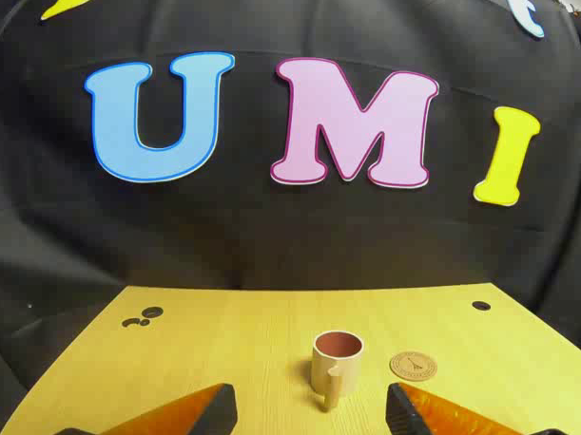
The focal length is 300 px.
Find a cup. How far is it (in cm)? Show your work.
Location: (338, 345)
Opposite edges: (311, 366), (360, 371)
Size in pixels = √((360 - 311)² + (371 - 366)²) = 49 px
Real size ≈ 7.2 cm
Distance from the camera = focal length × real size / size in pixels = 300 × 7.2 / 49 = 44.1 cm
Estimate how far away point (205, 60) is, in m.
0.480
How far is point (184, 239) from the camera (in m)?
0.675
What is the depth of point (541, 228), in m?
0.772
